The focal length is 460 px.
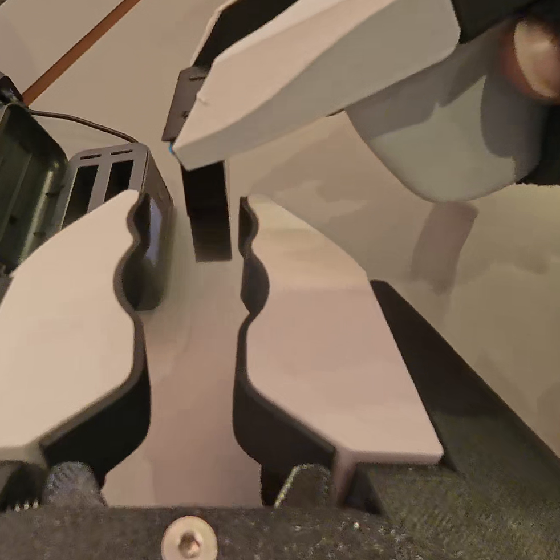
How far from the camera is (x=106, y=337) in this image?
0.251 ft

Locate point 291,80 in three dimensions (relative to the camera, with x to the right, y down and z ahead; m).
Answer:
(0.001, -0.035, 0.078)

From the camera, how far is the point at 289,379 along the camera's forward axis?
7.6 centimetres

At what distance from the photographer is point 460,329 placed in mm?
216

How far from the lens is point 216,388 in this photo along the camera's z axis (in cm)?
21.2

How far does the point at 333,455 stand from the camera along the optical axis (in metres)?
0.068

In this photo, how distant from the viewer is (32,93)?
0.340m

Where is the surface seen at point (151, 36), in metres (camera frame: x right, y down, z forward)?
(-0.110, -0.207, 0.357)

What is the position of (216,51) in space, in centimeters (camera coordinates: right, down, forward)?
(-2.1, -7.2, 13.6)

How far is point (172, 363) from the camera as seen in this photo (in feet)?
0.717

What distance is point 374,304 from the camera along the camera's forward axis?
0.093 m

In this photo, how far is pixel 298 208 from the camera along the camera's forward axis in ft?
0.838
